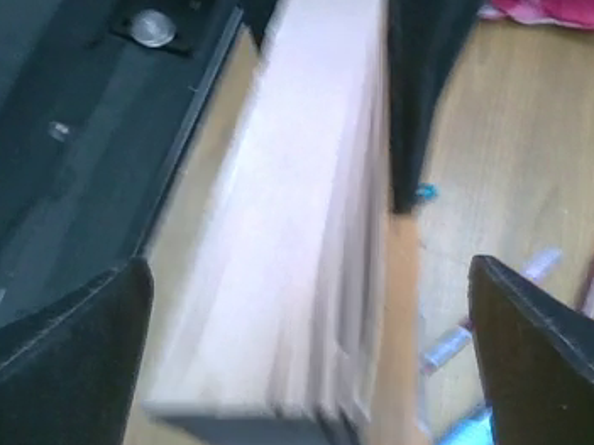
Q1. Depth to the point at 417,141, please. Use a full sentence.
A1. The point at 417,141 is at a depth of 0.139 m.

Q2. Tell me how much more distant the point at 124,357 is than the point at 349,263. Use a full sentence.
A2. The point at 124,357 is farther from the camera than the point at 349,263 by 0.034 m.

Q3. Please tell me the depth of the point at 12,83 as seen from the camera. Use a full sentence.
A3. The camera sees the point at 12,83 at a depth of 0.478 m.

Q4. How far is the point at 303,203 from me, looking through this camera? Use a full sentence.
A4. Looking through the camera, the point at 303,203 is about 0.103 m away.

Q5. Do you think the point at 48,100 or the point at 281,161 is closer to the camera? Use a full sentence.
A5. Between the point at 48,100 and the point at 281,161, the one more in the foreground is the point at 281,161.

